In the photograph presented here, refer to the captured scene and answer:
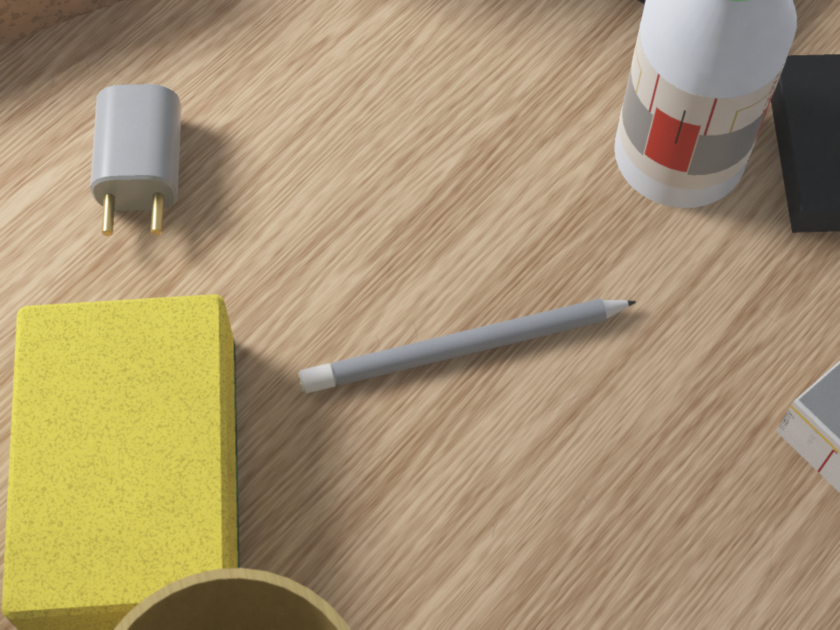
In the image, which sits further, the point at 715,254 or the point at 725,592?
the point at 715,254

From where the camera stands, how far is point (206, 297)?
542mm

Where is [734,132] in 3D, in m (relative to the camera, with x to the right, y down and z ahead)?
(0.116, -0.068, 0.557)

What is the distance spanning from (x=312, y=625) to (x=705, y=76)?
0.759 ft

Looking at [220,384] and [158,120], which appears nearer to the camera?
[220,384]

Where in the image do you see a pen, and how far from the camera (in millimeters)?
(459, 344), 568 millimeters

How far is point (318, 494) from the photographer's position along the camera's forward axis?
0.551 m

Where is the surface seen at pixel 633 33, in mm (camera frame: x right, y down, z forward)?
(91, -120, 641)

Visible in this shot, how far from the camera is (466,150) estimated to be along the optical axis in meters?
0.616

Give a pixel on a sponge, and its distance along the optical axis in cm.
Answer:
(118, 457), 51.5 cm

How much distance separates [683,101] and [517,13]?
129 mm

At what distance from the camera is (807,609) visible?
0.533 metres

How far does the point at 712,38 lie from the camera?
515 mm

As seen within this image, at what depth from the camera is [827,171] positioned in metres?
0.592

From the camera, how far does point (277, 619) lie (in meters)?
0.462

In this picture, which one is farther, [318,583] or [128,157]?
[128,157]

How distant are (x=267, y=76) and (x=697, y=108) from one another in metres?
0.189

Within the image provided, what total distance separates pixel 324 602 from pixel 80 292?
0.671ft

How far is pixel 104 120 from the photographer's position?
0.592m
